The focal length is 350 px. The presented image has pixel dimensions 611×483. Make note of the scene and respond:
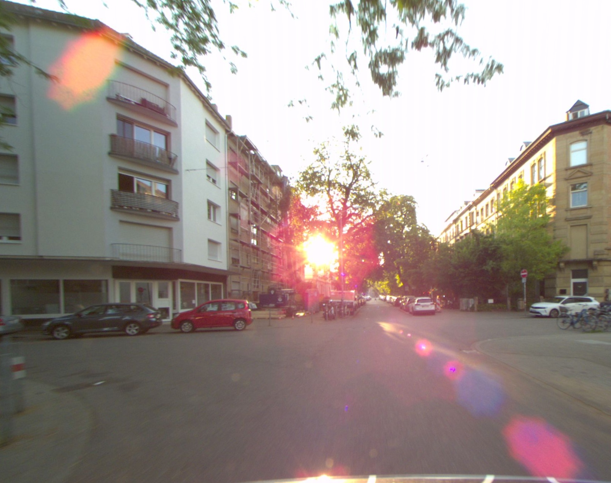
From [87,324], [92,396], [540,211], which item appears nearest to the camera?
[92,396]

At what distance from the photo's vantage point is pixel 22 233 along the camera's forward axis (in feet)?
64.3

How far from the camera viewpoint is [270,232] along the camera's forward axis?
1473 inches

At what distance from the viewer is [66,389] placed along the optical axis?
7631mm

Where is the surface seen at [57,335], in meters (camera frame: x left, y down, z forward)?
(9.80, 3.95, 15.89)

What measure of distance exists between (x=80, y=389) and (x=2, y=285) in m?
15.0

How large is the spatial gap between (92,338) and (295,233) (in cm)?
2199

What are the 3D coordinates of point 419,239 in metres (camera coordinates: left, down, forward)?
(-14.79, -0.32, 43.38)

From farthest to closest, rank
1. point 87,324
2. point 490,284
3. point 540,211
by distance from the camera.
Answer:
point 540,211 → point 490,284 → point 87,324

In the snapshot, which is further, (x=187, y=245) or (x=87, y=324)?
(x=187, y=245)

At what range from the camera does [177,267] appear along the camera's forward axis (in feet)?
69.2

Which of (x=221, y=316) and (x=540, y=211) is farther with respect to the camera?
(x=540, y=211)

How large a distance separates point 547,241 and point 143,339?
3018 centimetres

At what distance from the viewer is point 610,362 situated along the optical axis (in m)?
6.80

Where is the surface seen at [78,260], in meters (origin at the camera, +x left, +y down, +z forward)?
(10.83, 1.16, 19.68)

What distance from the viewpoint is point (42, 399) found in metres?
7.02

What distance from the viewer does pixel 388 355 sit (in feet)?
29.9

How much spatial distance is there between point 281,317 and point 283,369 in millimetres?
16471

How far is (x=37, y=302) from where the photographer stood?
63.7 feet

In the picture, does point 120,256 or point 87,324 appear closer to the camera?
point 87,324

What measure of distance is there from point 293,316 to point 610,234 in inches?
1014

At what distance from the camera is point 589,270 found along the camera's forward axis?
23.8 m

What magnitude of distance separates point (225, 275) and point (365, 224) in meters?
15.4
